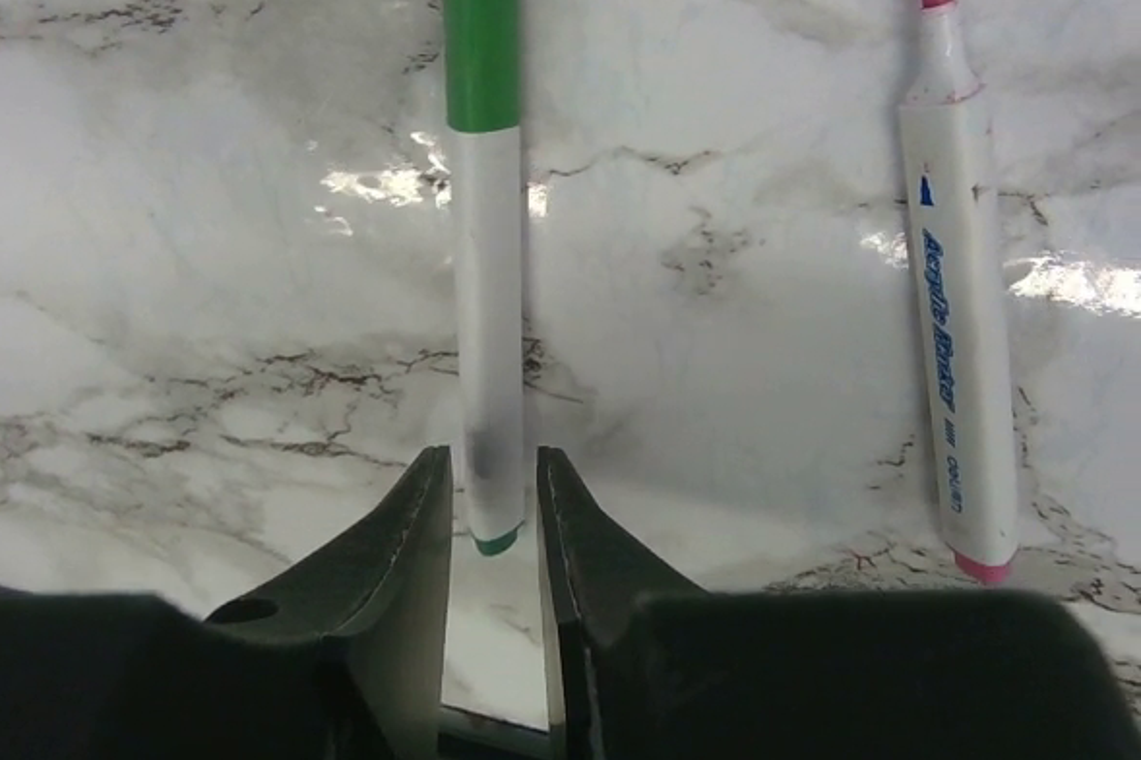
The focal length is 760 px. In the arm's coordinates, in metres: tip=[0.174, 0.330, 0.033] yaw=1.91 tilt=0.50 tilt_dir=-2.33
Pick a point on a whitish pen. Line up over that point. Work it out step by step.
Whitish pen: at (489, 307)
Where the gripper would land: (508, 443)
Error right in the picture ≈ -0.004 m
Error up in the picture ≈ 0.029 m
Picture right, in the arm's axes = (cos(yaw), sin(yaw)) = (cos(1.91), sin(1.91)) = (-0.333, 0.943)
Picture up, in the arm's axes = (-sin(yaw), cos(yaw)) = (-0.943, -0.333)
Move = error right × picture right + error up × picture up = -0.004 × (-0.333, 0.943) + 0.029 × (-0.943, -0.333) = (-0.026, -0.013) m
New position = tip + move = (0.174, 0.330) + (-0.026, -0.013) = (0.148, 0.317) m
Length of the move = √((-0.026)² + (-0.013)²) = 0.029 m
Lined up already (within 0.02 m)? 0.029 ≥ 0.02, so no
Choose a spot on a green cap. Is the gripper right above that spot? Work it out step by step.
Green cap: at (481, 26)
Where the gripper would land: (508, 443)
Error right in the picture ≈ -0.002 m
Error up in the picture ≈ 0.079 m
Picture right, in the arm's axes = (cos(yaw), sin(yaw)) = (cos(1.91), sin(1.91)) = (-0.333, 0.943)
Picture up, in the arm's axes = (-sin(yaw), cos(yaw)) = (-0.943, -0.333)
Move = error right × picture right + error up × picture up = -0.002 × (-0.333, 0.943) + 0.079 × (-0.943, -0.333) = (-0.074, -0.028) m
New position = tip + move = (0.174, 0.330) + (-0.074, -0.028) = (0.100, 0.302) m
Length of the move = √((-0.074)² + (-0.028)²) = 0.079 m
Lined up (within 0.02 m)? 0.079 ≥ 0.02, so no
